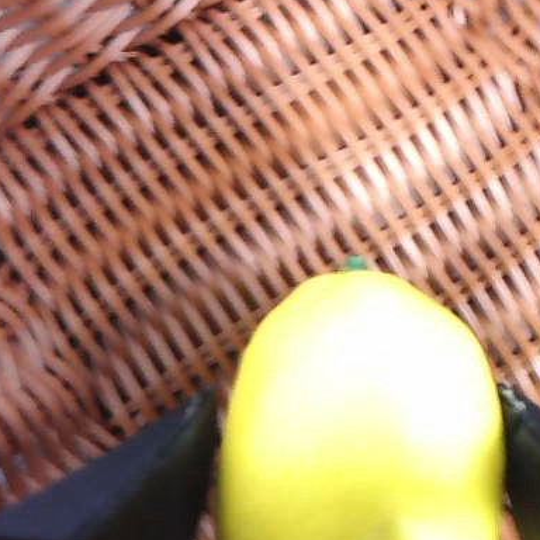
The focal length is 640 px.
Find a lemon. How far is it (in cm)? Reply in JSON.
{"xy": [362, 459], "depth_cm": 9.9}
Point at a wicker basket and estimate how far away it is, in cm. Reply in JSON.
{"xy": [155, 130], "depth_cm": 16.4}
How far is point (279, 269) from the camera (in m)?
0.16
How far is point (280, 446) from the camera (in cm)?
10.2
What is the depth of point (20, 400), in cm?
13.9
